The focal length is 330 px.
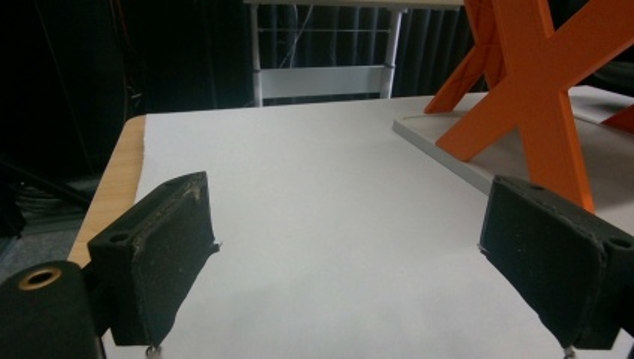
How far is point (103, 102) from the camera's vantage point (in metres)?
1.34

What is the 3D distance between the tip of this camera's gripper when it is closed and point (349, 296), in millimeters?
71

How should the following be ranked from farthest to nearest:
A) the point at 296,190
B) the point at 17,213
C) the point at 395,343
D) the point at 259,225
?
the point at 17,213 > the point at 296,190 > the point at 259,225 > the point at 395,343

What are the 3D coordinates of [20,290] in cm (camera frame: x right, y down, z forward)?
(-5.2, 1.9, 5.6)

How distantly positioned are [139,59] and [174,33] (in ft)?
0.68

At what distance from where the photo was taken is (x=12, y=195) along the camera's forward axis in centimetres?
114.2

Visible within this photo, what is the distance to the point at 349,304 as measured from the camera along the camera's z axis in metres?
0.16

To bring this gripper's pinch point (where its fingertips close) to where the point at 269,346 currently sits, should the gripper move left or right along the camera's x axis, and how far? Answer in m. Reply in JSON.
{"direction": "left", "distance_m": 0.030}

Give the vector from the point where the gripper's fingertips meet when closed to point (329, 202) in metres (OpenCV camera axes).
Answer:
(-0.001, 0.009, 0.122)

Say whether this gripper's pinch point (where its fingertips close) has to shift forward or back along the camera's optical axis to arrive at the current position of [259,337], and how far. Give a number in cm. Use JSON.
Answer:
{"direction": "forward", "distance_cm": 2.9}

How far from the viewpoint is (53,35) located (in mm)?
1190

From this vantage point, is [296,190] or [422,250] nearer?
[422,250]

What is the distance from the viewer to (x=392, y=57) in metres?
1.72

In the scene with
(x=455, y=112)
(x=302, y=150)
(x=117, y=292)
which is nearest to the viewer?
(x=117, y=292)

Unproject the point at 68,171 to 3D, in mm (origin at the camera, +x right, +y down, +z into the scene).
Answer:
(-1086, -37, 1402)

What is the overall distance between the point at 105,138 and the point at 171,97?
414 mm

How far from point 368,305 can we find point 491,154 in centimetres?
20.6

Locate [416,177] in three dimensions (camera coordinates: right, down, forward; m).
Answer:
(0.083, -0.002, 0.272)

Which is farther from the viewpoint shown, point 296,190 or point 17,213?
point 17,213

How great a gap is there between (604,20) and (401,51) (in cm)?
219.0

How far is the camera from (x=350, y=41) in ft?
6.52

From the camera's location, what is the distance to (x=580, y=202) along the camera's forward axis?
7.26 inches

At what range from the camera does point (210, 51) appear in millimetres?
1669

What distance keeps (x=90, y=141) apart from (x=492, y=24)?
1.57 metres

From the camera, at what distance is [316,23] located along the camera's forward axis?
1875 millimetres

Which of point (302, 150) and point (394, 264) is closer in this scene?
point (394, 264)

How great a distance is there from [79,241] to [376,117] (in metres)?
0.32
